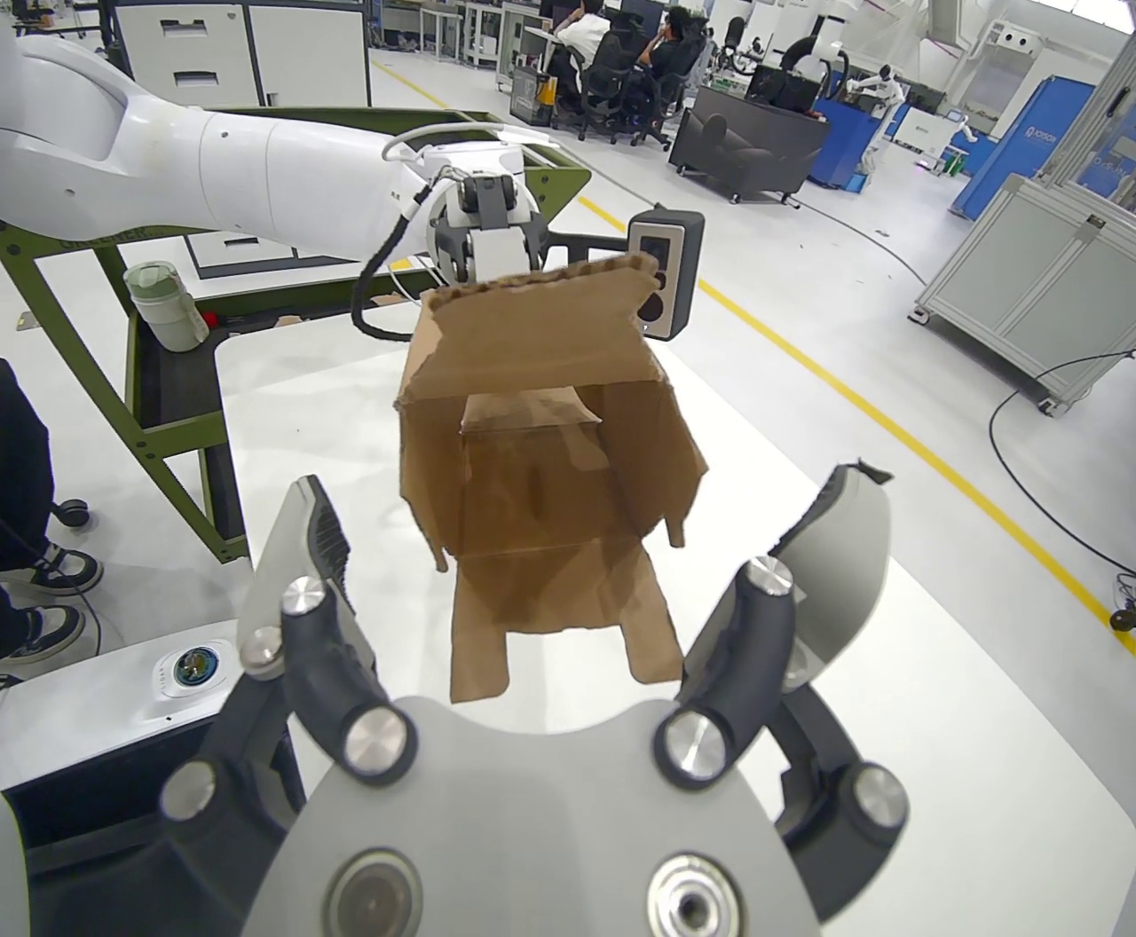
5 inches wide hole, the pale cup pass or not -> yes
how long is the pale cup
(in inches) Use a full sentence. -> The estimated length of the pale cup is 6.1 inches.
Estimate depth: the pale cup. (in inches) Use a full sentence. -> From the lens, the pale cup is about 26.5 inches away.
